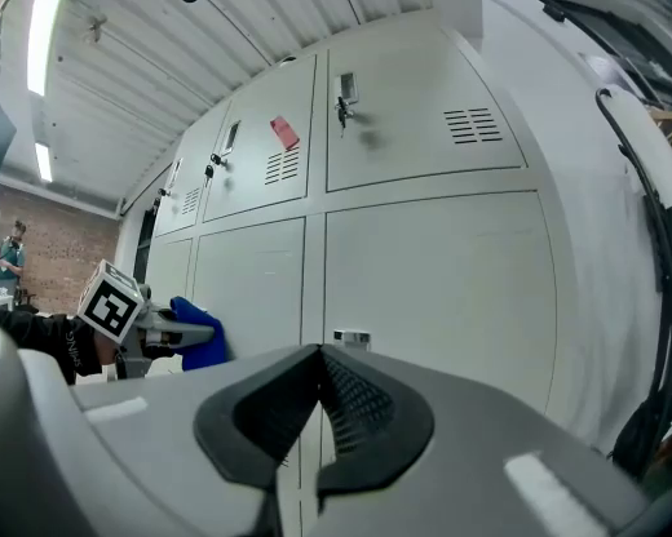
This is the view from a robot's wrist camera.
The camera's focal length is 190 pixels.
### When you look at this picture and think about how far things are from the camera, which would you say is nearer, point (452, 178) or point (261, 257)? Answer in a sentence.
Between point (452, 178) and point (261, 257), the one more in the foreground is point (452, 178).

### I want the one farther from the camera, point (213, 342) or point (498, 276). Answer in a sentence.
In terms of distance to the camera, between point (213, 342) and point (498, 276) the larger belongs to point (213, 342).

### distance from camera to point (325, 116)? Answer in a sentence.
Point (325, 116) lies at roughly 27.3 cm from the camera.

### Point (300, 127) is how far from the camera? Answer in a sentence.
The distance from the camera to point (300, 127) is 28.9 cm.

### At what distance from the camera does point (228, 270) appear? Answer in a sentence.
From the viewpoint of this photo, point (228, 270) is 30.2 cm away.

